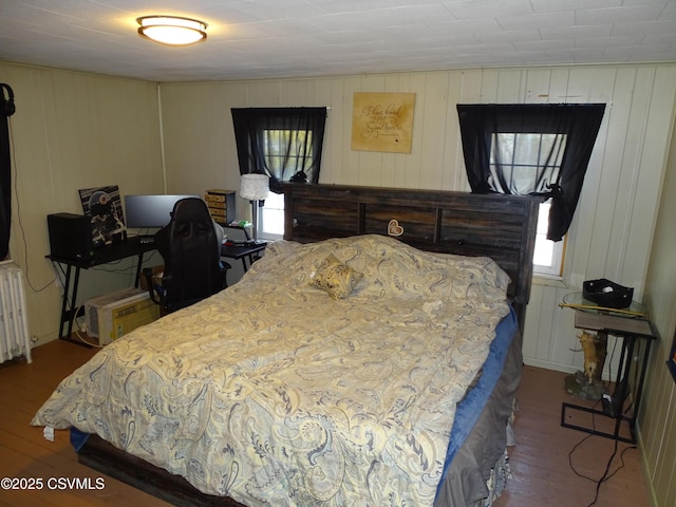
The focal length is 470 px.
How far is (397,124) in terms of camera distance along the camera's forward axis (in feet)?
13.1

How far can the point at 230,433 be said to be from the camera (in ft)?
6.63

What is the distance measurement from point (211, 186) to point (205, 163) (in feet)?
0.83

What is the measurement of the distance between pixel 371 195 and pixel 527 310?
1.60 meters

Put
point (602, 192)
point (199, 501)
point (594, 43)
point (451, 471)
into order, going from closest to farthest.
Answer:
point (451, 471) → point (199, 501) → point (594, 43) → point (602, 192)

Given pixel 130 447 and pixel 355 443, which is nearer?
pixel 355 443

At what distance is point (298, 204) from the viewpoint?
4.35 meters

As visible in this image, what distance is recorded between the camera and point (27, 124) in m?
3.86

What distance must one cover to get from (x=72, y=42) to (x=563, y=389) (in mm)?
4153

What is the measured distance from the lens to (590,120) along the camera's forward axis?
334 cm

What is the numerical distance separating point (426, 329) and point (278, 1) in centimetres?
190

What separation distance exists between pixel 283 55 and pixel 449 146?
1509 mm

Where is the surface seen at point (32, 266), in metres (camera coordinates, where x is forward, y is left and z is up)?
(4.00, 2.61, -0.11)

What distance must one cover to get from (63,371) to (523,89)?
415 centimetres

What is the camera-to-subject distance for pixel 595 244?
3.55 meters

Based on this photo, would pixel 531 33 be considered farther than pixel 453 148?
No

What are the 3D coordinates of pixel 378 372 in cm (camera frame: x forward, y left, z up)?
(226, -20, -57)

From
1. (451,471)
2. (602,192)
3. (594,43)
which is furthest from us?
(602,192)

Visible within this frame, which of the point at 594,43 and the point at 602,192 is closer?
the point at 594,43

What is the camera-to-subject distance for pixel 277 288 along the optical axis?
352 centimetres

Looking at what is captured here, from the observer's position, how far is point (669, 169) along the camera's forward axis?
3.11 meters

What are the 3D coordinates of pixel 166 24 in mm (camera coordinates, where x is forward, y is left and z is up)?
(2312, 847, 1128)

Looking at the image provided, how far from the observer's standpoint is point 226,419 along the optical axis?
80.6 inches
